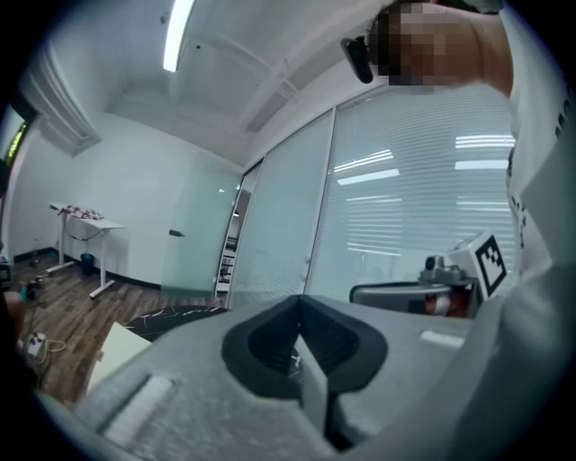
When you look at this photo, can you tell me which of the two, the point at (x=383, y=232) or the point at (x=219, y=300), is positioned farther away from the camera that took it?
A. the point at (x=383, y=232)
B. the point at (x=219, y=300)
B. the point at (x=219, y=300)
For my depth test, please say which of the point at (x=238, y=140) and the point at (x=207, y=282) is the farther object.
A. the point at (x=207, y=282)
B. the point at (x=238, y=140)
B. the point at (x=238, y=140)
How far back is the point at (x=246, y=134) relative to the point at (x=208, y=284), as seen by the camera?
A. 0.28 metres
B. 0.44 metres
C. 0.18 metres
B. 0.44 metres
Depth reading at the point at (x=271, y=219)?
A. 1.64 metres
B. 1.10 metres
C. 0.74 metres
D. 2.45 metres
B. 1.10 metres
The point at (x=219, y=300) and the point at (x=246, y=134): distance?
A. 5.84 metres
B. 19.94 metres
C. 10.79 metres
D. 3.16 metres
D. 3.16 metres
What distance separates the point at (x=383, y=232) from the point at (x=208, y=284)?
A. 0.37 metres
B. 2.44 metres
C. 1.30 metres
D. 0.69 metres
B. 2.44 metres
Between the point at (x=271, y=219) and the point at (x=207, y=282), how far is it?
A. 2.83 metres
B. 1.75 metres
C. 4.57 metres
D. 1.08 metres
B. 1.75 metres
